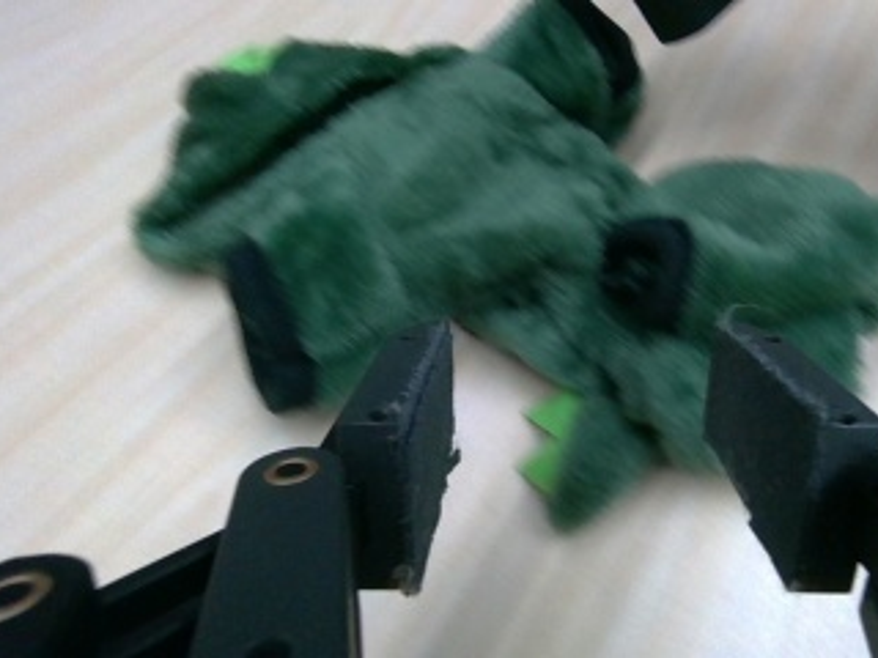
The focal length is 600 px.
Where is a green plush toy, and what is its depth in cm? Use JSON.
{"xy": [401, 190], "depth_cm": 17.5}
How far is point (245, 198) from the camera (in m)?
0.199
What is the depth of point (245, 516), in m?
0.061
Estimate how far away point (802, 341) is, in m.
0.168
